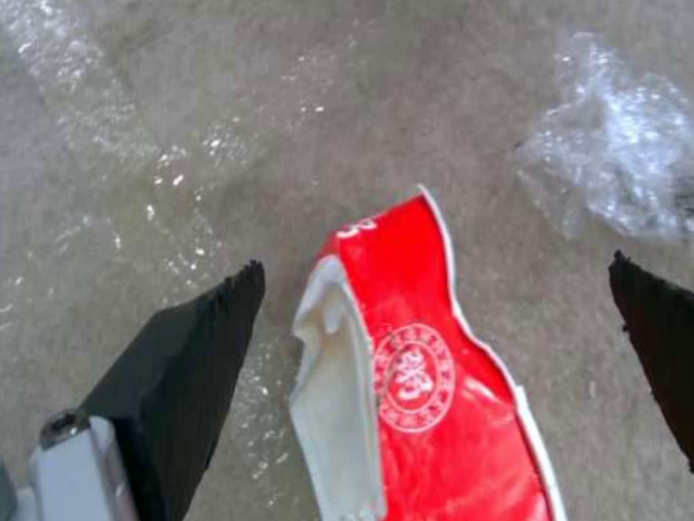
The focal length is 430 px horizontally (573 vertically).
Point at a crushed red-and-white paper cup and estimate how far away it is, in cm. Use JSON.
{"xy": [418, 432], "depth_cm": 18.6}
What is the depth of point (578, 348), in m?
0.250
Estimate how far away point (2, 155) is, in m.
0.257
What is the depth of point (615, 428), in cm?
23.6
